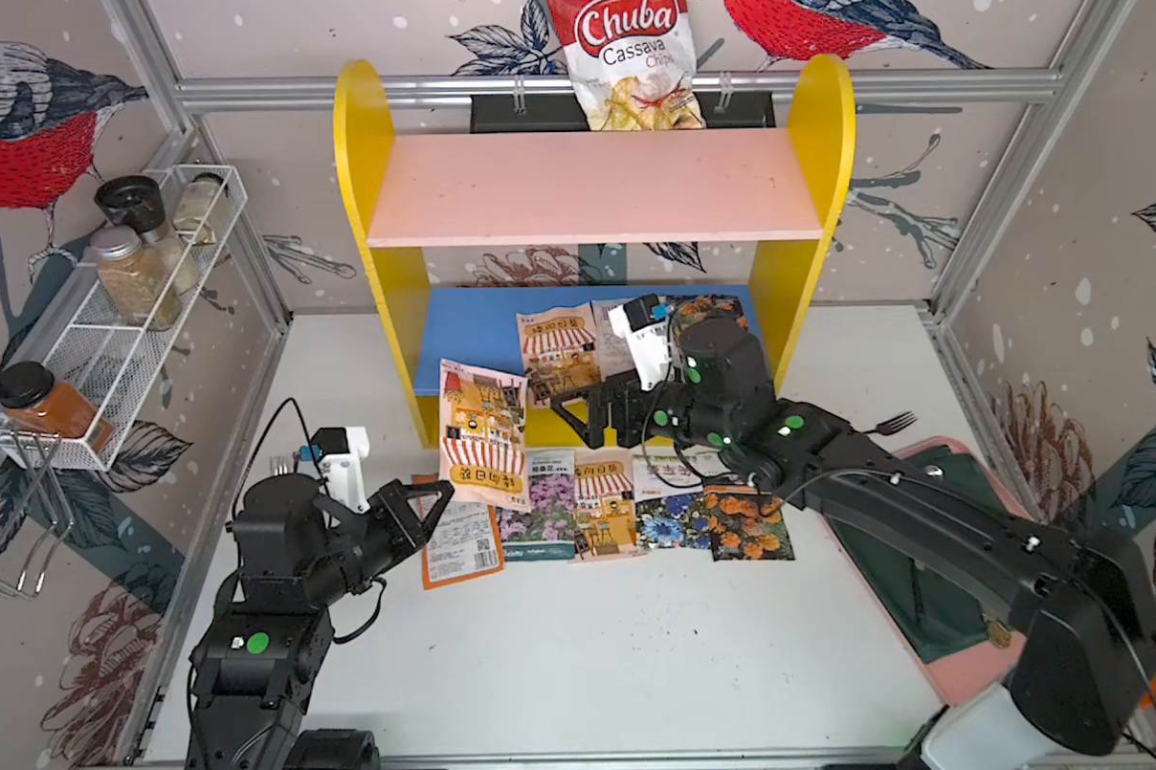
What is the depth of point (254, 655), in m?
0.508
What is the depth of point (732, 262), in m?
1.227
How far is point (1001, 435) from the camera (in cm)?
111.4
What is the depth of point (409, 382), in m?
0.932
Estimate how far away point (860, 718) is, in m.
0.815
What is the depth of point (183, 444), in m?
0.999
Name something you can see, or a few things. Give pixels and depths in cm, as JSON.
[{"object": "market stall seed bag", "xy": [605, 503], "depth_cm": 98.6}, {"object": "blue flower seed bag", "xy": [655, 530], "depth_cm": 95.5}, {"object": "orange sauce jar", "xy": [33, 398], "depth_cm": 60.1}, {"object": "red Chuba chips bag", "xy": [632, 56], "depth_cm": 84.5}, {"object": "white wire spice rack", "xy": [75, 402], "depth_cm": 65.3}, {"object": "black lid spice jar", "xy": [137, 202], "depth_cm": 74.2}]
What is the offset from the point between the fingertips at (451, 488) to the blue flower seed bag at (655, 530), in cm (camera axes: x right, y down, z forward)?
24.0, 9.7, 22.3
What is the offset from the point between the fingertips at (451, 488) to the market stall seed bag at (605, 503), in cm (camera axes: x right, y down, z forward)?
17.3, 6.6, 25.4
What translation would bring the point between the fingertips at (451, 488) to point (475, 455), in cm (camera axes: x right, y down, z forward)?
2.0, -3.0, 3.4
